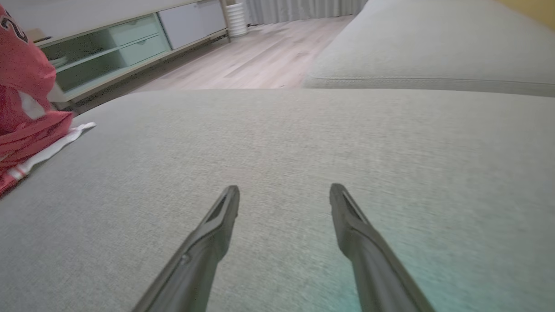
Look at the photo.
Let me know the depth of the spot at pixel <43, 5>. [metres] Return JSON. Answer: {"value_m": 1.574}
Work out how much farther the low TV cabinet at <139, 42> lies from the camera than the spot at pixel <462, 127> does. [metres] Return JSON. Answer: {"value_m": 1.723}
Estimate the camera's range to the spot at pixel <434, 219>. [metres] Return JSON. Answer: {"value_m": 0.125}
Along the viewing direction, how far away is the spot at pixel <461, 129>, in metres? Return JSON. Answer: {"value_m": 0.189}
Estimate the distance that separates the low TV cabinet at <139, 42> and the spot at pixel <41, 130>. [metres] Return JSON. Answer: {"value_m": 2.000}
